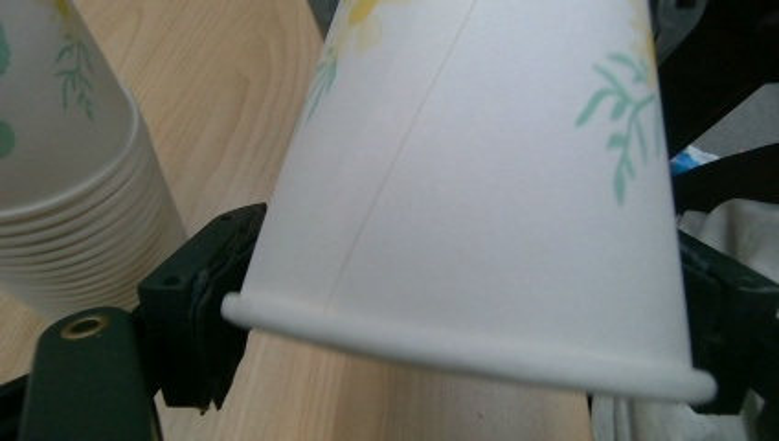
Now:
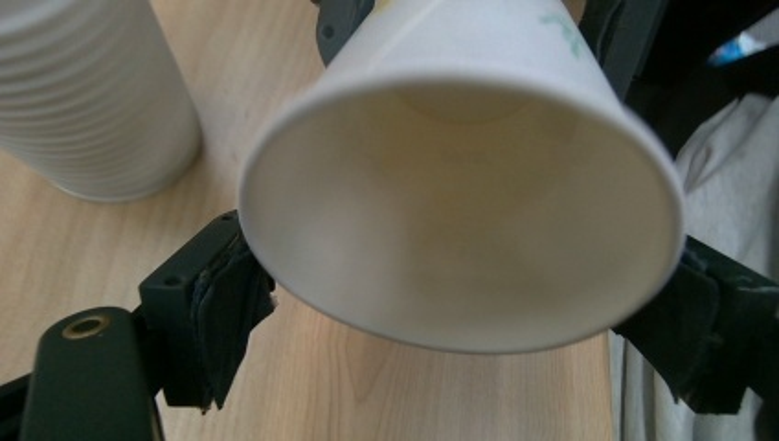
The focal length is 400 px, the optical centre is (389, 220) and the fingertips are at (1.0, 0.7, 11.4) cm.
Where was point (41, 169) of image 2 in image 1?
[39, 309]
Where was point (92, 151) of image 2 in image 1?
[93, 293]
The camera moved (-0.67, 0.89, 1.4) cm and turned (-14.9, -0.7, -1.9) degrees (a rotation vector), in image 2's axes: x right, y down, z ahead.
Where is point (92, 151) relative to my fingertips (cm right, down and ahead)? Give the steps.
Match in image 1: (93, 293)
Lens distortion: small
Without the rotation = (93, 293) rotated by (14.9, 0.7, 1.9) degrees = (103, 178)
Parallax in y = 178 - 151 = 27 px
Pixels from centre = 178 - 220 = -42 px
Depth = (focal length * move down - pixels from centre * move ahead) / parallax = (400 * 0.89 - (-42) * 1.4) / 27 = (356 - (-58.8)) / 27 = 414.8 / 27 = 15.4 cm
Right of the camera ~ -11.6 cm
Down from the camera ~ -2.7 cm
From the fingertips = (right, down, depth) - fingertips = (-11.6, -2.7, 15.4) - (1.0, 0.7, 11.4) = (-12.6, -3.4, 4.0) cm
Would the fingertips close on that exact spot? no
